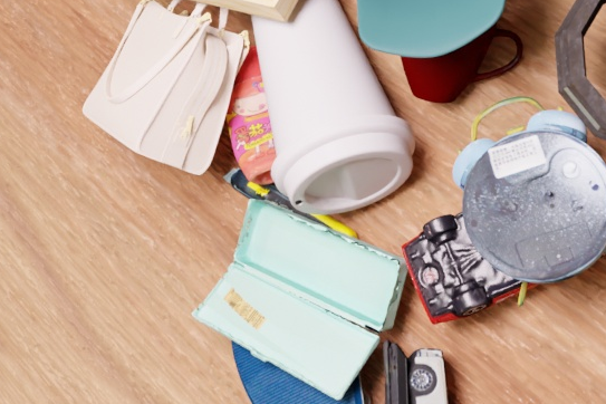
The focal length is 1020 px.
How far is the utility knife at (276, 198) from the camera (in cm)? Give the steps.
Edge pixels: (227, 172), (355, 238)
True span across the line of sight: about 14.0 cm
Span in the image = sqrt((355 - 227)^2 + (238 - 172)^2) = 144 px
Depth = focal length * true span / span in the image = 1020 * 14.0 / 144 = 99.2 cm
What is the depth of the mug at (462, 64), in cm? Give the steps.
Edge pixels: (409, 86), (523, 46)
True span across the line of sight: about 10.7 cm
Span in the image = sqrt((523 - 409)^2 + (86 - 46)^2) = 121 px
Depth = focal length * true span / span in the image = 1020 * 10.7 / 121 = 90.2 cm
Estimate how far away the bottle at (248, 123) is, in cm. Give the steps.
Edge pixels: (248, 53), (271, 183)
True span across the line of sight: about 13.1 cm
Span in the image = sqrt((271 - 248)^2 + (183 - 53)^2) = 132 px
Depth = focal length * true span / span in the image = 1020 * 13.1 / 132 = 101.2 cm
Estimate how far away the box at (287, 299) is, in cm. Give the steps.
Edge pixels: (235, 249), (393, 325)
True span across the line of sight: about 16.0 cm
Span in the image = sqrt((393 - 235)^2 + (325 - 249)^2) = 175 px
Depth = focal length * true span / span in the image = 1020 * 16.0 / 175 = 93.3 cm
